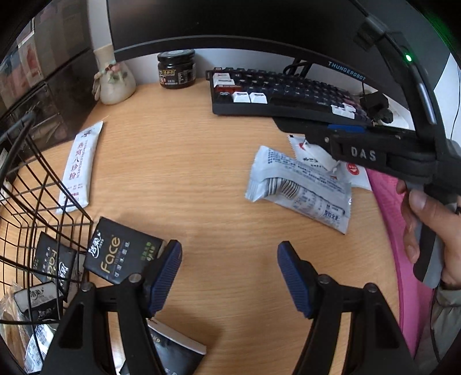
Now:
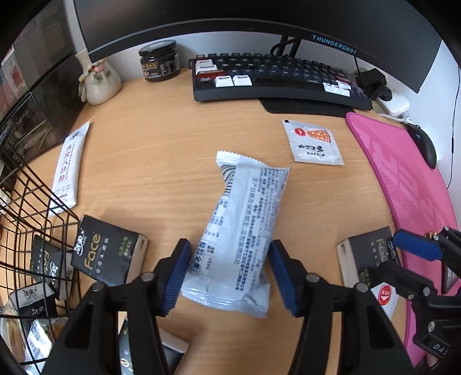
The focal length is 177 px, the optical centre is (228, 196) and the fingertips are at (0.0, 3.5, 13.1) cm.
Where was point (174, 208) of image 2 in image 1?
[194, 217]
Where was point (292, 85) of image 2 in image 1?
[303, 105]
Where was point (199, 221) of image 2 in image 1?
[219, 231]
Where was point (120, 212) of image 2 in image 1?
[139, 216]
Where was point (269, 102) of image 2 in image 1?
[281, 121]
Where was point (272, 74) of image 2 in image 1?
[285, 94]
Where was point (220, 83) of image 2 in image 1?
[238, 99]
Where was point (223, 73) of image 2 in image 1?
[240, 89]
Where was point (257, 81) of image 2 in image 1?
[272, 100]
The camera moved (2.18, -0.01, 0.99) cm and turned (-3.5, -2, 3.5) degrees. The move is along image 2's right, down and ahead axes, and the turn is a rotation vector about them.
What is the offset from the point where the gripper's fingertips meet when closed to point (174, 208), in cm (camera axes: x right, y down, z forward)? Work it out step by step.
Same point in image 1: (194, 217)
Lens distortion: small
Without the rotation = (194, 217) rotated by (3.5, 2, -3.5) degrees = (202, 208)
Parallax in x = 202 − 174 = 28 px
Pixels from centre = 202 − 228 = -26 px
Depth = (focal length × move right − pixels from centre × move ahead) / parallax = (177 × 2.18 − (-26) × 0.99) / 28 = (385.86 − (-25.74)) / 28 = 411.6 / 28 = 14.7 cm
Right of the camera ≈ -4.6 cm
Down from the camera ≈ 1.1 cm
From the fingertips = (right, down, depth) − fingertips = (-4.6, 1.1, 14.7) − (0.0, 3.5, 13.1) = (-4.6, -2.4, 1.6) cm
Between the fingers? no
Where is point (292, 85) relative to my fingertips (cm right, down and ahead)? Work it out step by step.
Same point in image 1: (303, 105)
Lens distortion: large, but it mostly cancels out here
Without the rotation = (303, 105) rotated by (3.5, 2, -3.5) degrees = (307, 84)
Parallax in x = 307 − 292 = 15 px
Pixels from centre = 307 − 228 = 79 px
Depth = (focal length × move right − pixels from centre × move ahead) / parallax = (177 × 2.18 − 79 × 0.99) / 15 = (385.86 − 78.21) / 15 = 307.65 / 15 = 20.5 cm
Right of the camera ≈ 9.2 cm
Down from the camera ≈ -15.8 cm
From the fingertips = (right, down, depth) − fingertips = (9.2, -15.8, 20.5) − (0.0, 3.5, 13.1) = (9.2, -19.3, 7.4) cm
Between the fingers? no
